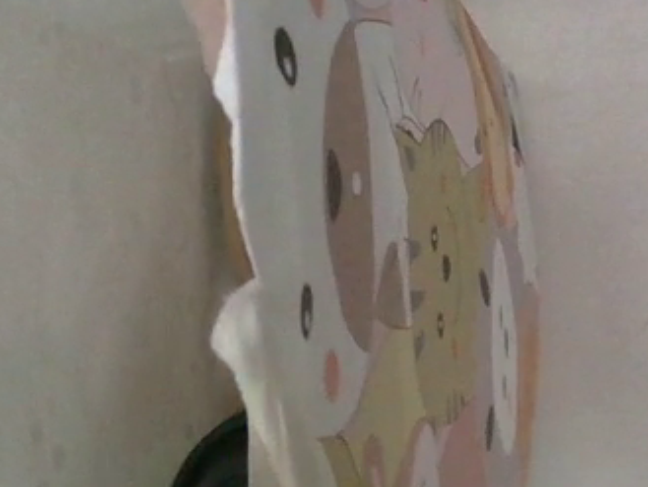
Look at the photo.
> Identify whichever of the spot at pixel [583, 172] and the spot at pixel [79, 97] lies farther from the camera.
spot at pixel [583, 172]
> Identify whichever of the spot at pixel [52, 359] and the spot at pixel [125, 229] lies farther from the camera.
spot at pixel [125, 229]
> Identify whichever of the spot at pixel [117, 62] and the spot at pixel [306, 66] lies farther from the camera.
spot at pixel [117, 62]
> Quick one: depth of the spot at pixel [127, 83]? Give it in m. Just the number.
0.257
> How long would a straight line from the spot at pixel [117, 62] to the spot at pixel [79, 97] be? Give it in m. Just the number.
0.023
